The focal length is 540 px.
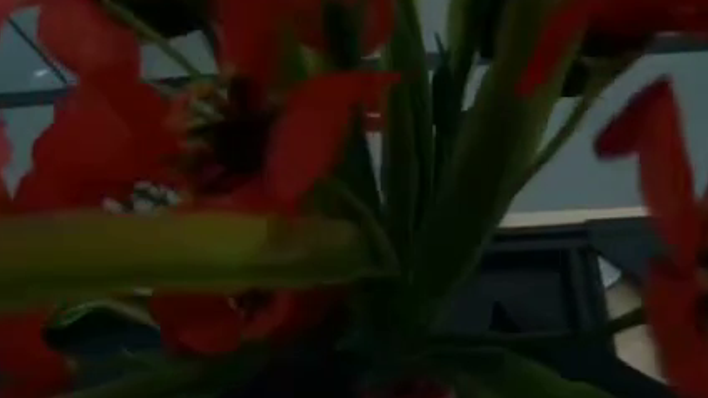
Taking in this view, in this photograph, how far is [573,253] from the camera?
0.370 m

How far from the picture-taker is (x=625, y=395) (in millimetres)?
63

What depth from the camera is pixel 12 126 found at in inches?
72.22

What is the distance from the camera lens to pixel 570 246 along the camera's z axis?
1.225 feet

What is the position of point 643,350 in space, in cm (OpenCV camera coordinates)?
(18.8, 9.8, 33.7)

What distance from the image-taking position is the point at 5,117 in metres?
1.861

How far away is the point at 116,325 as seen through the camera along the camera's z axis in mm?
418

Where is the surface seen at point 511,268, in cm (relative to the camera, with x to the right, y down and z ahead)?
(11.5, 5.0, 38.7)

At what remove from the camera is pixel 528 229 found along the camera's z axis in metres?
0.387

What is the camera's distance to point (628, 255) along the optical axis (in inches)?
14.18

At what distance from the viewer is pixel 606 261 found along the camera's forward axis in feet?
1.194
